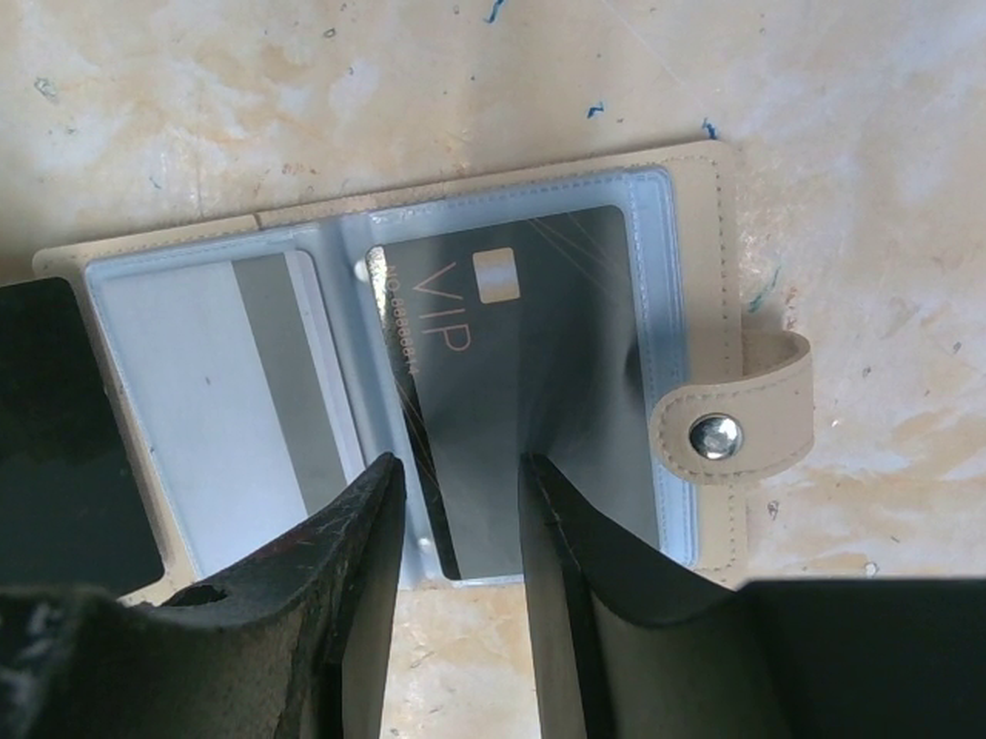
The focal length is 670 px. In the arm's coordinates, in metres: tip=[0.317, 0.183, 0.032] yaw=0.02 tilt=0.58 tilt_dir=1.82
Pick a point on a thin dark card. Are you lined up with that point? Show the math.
Thin dark card: pixel (506, 299)
Spot straight below the gripper: (474, 437)
Gap right in the picture ≈ 0.008 m
Gap up in the picture ≈ 0.035 m
Picture right, in the arm's axes = (cos(yaw), sin(yaw)) = (cos(0.02), sin(0.02)) = (1.000, 0.020)
Picture up, in the arm's axes = (-sin(yaw), cos(yaw)) = (-0.020, 1.000)
Move = gap right * picture right + gap up * picture up = 0.008 * (1.000, 0.020) + 0.035 * (-0.020, 1.000) = (0.007, 0.035) m
New position = tip + move = (0.317, 0.183) + (0.007, 0.035) = (0.324, 0.218) m
Length of the move = sqrt(0.007^2 + 0.035^2) = 0.036 m
Lined up (within 0.02 m)? 0.036 >= 0.02, so no
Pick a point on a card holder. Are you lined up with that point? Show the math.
Card holder: pixel (446, 324)
Spot straight below the gripper: (474, 437)
Gap right in the picture ≈ -0.006 m
Gap up in the picture ≈ 0.029 m
Picture right, in the arm's axes = (cos(yaw), sin(yaw)) = (cos(0.02), sin(0.02)) = (1.000, 0.020)
Picture up, in the arm's axes = (-sin(yaw), cos(yaw)) = (-0.020, 1.000)
Move = gap right * picture right + gap up * picture up = -0.006 * (1.000, 0.020) + 0.029 * (-0.020, 1.000) = (-0.007, 0.029) m
New position = tip + move = (0.317, 0.183) + (-0.007, 0.029) = (0.310, 0.212) m
Length of the move = sqrt((-0.007)^2 + 0.029^2) = 0.030 m
Lined up (within 0.02 m)? 0.030 >= 0.02, so no
